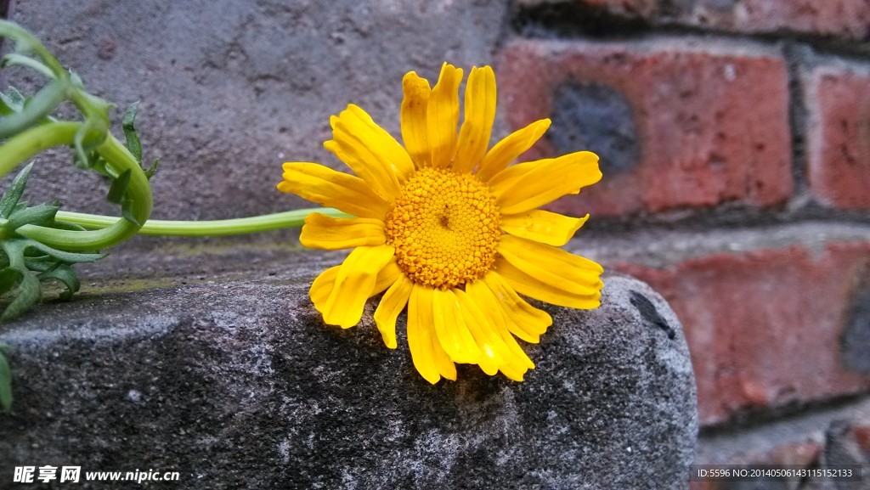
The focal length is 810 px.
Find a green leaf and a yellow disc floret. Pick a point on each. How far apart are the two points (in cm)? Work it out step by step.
Green leaf: at (65, 254), depth ≈ 13.9 cm
Yellow disc floret: at (443, 228), depth ≈ 14.6 cm
Offset across the image ≈ 6.6 cm
Depth offset = 14.6 − 13.9 = 0.7 cm
Straight-line distance = √(offset across the image² + depth offset²) = √(6.6² + 0.7²) = 6.6 cm
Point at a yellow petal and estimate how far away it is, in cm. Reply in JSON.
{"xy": [332, 188], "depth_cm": 13.9}
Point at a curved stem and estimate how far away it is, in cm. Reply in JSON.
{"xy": [206, 226], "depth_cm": 16.3}
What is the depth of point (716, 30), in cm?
22.9
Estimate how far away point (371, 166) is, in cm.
14.1
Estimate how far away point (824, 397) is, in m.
0.23
